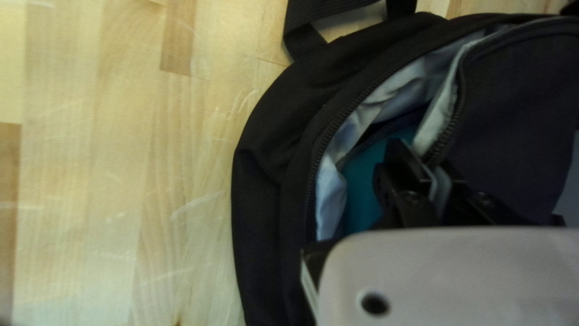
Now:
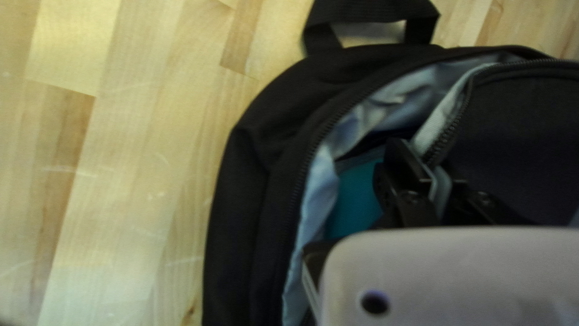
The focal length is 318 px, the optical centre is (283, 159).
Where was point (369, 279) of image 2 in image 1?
on the gripper
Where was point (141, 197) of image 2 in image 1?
[98, 221]
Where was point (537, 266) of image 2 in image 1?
on the gripper
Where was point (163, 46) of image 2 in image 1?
[89, 58]
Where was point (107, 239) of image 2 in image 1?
[69, 270]
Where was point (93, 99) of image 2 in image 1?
[19, 127]
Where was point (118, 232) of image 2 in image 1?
[80, 260]
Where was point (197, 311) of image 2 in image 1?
[186, 324]
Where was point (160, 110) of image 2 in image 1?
[101, 128]
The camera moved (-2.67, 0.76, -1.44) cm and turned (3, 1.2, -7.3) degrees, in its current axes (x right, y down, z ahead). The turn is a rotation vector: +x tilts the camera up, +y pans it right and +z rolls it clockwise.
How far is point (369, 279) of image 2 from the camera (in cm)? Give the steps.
In image 1: it moves with the camera, so can't triangulate
Depth by eye: about 7.0 cm
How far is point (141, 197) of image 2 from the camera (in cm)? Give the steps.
In image 1: (98, 221)
Lens distortion: small
Without the rotation = (98, 221) rotated by (-3, -1.2, 7.3) degrees = (79, 214)
Disparity in x = 79 - 141 = -62 px
Pixels from centre = 79 - 283 = -204 px
Depth = (focal length * move right - pixels from centre * move ahead) / disparity = (318 * (-2.67) - (-204) * (-1.44)) / (-62) = (-849.06 - 293.76) / (-62) = -1142.82 / (-62) = 18.4 cm
